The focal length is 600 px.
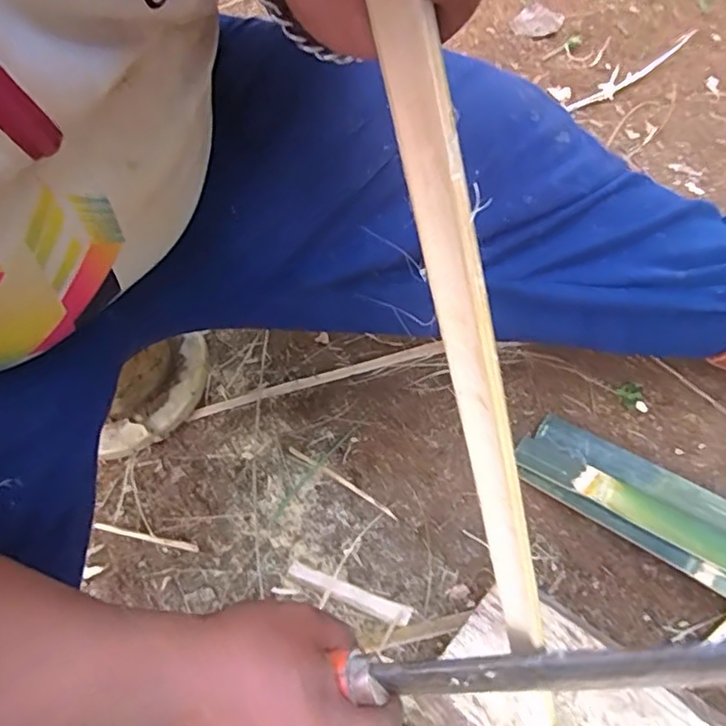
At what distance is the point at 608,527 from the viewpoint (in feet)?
1.762

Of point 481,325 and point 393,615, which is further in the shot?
point 393,615

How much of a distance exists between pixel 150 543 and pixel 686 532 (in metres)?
0.486

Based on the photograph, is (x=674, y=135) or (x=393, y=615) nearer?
(x=393, y=615)

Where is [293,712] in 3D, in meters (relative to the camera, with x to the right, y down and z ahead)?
(-0.035, 0.177, 0.302)

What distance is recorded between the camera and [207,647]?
30.5 centimetres

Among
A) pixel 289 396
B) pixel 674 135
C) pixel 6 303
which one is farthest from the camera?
pixel 674 135

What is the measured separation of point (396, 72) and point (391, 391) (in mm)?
468

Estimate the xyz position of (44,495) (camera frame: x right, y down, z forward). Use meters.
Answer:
(-0.187, 0.078, 0.350)

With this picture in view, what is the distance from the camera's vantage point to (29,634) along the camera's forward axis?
10.73 inches

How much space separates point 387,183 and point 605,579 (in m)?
0.395

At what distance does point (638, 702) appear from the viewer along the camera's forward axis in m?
0.383

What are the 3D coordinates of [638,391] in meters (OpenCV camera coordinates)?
(0.287, 0.030, 0.621)

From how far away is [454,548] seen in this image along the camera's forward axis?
0.552 metres

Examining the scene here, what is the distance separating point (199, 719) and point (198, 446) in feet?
1.140

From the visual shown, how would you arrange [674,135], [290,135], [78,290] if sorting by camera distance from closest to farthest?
1. [78,290]
2. [290,135]
3. [674,135]

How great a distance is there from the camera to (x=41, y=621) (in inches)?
10.96

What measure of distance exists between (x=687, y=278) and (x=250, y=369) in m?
0.438

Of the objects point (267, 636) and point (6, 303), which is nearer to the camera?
point (6, 303)

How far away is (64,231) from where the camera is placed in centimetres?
26.6

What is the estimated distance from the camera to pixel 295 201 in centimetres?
41.8

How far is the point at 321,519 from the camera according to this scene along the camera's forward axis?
575mm

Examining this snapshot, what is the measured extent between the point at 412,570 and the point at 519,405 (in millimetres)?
198
